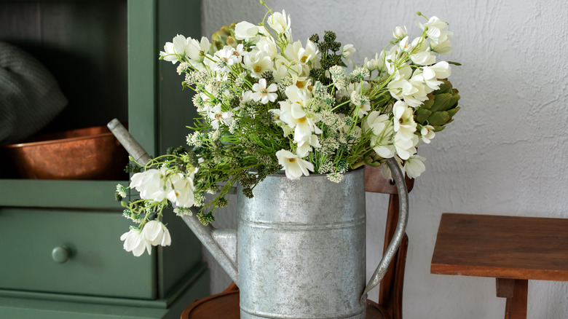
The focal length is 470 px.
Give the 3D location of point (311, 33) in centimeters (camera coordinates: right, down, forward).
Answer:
(7, -34, 127)

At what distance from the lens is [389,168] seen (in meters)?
0.75

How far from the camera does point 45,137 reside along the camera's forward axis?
1.30m

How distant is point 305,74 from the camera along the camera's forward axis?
665 mm

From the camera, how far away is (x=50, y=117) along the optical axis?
1.20m

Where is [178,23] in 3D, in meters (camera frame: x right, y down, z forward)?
(-0.25, -0.33, 1.14)

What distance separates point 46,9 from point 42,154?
0.56 metres

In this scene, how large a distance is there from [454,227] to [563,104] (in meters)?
0.46

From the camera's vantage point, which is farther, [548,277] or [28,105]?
[28,105]

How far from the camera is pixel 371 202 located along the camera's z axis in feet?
4.24

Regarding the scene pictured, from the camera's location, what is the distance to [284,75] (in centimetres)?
65

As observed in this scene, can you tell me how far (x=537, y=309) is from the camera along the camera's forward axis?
48.0 inches

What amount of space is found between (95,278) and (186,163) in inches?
24.8

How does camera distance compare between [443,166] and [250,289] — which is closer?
[250,289]

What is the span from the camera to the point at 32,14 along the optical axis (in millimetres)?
1410

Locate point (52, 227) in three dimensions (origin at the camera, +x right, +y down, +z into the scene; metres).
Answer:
(-0.53, 0.15, 1.08)

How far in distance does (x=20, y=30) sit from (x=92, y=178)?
2.13 ft

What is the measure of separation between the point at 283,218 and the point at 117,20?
3.20 feet

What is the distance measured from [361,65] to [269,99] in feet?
2.38

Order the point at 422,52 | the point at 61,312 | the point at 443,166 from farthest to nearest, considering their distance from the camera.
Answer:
the point at 443,166
the point at 61,312
the point at 422,52

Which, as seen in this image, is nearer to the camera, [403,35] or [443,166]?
[403,35]

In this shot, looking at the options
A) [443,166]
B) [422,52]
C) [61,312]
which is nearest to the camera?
[422,52]

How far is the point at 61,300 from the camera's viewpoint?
1.09 m
